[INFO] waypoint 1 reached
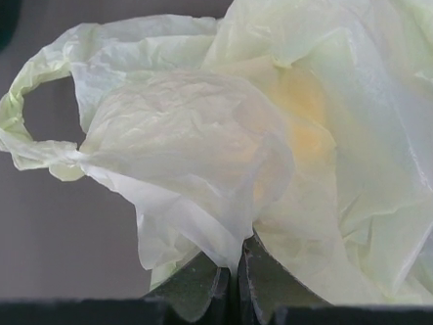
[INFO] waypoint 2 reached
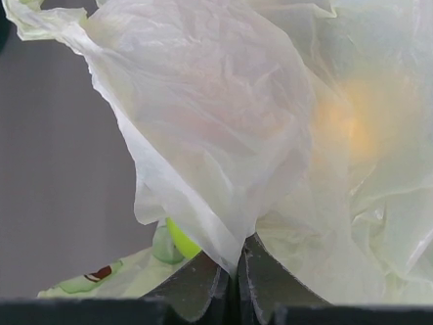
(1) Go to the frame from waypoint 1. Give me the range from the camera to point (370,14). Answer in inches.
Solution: Point (370,14) sits about 8.0 in away.
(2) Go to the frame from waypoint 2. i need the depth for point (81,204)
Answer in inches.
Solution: 15.4 in, roughly.
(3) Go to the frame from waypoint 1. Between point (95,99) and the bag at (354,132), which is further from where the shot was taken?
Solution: Point (95,99) is the farther one.
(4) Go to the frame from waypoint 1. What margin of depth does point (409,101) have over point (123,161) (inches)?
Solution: Close to 2.6 in.
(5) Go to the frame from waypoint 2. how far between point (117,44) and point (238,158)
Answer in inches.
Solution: approx 2.5 in
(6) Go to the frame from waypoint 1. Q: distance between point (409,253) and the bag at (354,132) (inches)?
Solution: They're about 2.9 in apart.
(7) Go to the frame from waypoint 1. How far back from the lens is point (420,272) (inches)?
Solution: About 8.9 in from the camera.
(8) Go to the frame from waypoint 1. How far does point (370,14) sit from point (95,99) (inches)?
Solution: It's about 7.5 in.
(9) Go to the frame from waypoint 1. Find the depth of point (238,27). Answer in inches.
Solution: Roughly 9.0 in.
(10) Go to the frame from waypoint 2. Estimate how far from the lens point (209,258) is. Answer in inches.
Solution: 4.1 in from the camera.
